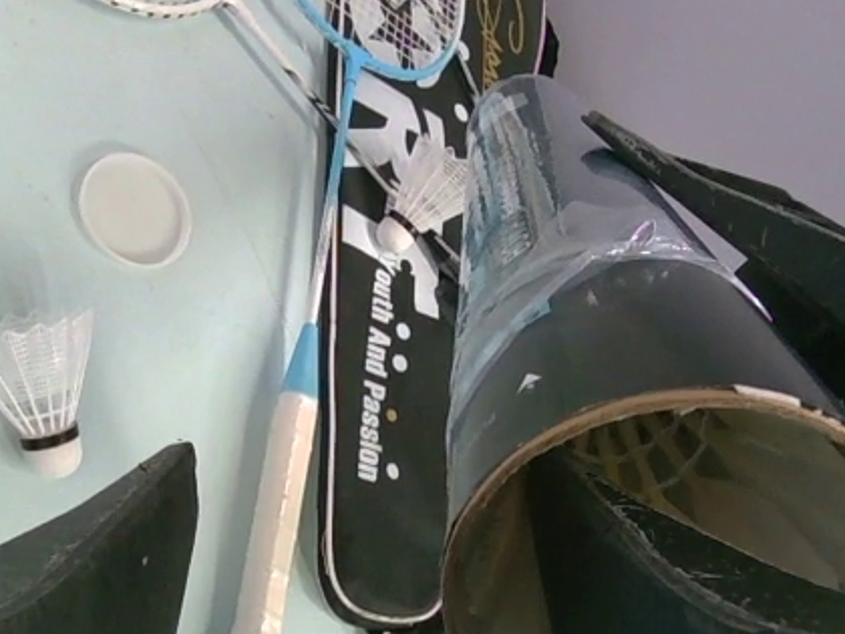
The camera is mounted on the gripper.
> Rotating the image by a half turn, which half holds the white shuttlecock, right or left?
Right.
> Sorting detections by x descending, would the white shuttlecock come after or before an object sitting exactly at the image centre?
After.
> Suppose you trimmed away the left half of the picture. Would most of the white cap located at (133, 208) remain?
No.
